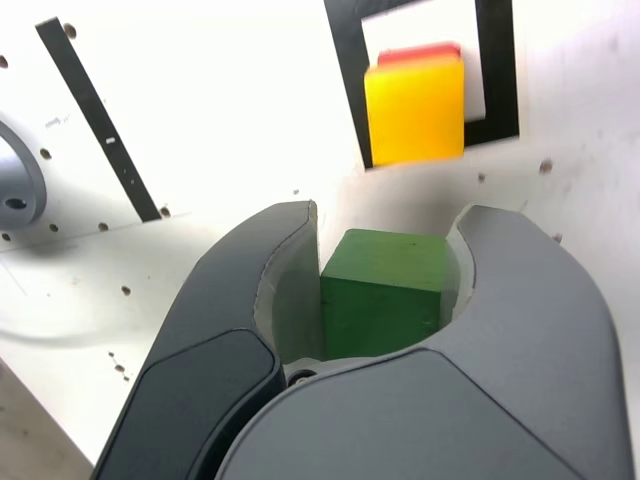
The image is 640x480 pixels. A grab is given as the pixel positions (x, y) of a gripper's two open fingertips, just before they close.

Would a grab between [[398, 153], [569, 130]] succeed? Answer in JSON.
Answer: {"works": false, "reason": "finger_hits_object"}

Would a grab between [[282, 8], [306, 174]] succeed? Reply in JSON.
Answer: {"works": false, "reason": "misses"}

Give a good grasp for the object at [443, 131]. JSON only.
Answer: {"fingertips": [[350, 113], [479, 96]]}

